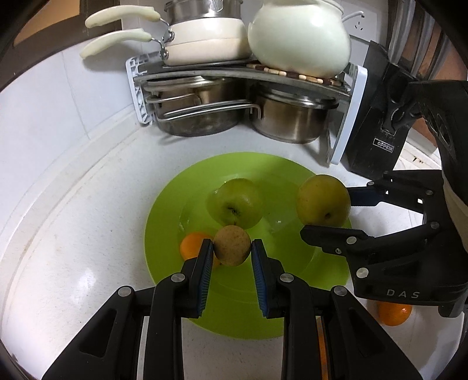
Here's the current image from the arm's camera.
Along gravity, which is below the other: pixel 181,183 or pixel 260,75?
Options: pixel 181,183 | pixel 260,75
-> pixel 181,183
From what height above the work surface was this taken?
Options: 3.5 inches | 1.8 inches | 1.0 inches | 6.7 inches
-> 6.7 inches
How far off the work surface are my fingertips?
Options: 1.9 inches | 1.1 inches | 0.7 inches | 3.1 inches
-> 1.9 inches
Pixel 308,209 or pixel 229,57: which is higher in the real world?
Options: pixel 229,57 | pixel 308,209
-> pixel 229,57
